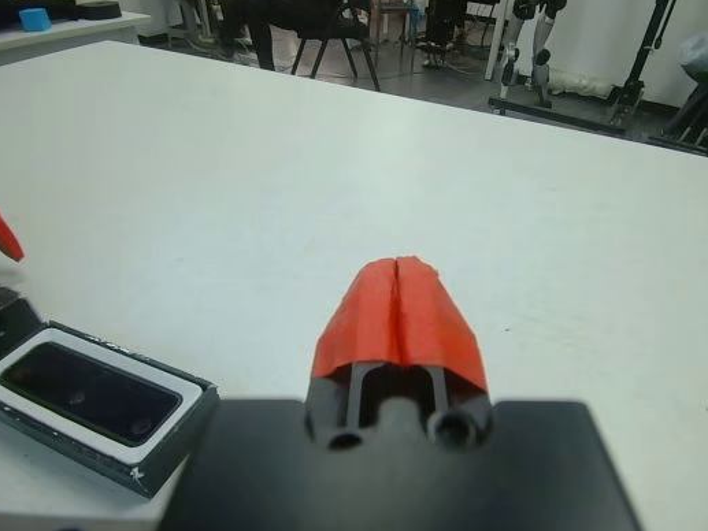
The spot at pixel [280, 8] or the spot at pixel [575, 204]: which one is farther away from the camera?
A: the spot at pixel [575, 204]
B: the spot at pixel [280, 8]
B

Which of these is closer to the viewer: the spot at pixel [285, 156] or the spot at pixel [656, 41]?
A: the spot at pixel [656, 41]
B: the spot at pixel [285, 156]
B

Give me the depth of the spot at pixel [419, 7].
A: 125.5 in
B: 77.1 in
A

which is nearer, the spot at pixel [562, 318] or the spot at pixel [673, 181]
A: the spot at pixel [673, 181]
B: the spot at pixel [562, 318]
B

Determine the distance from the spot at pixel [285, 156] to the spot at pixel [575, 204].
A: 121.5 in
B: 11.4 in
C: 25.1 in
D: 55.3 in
B

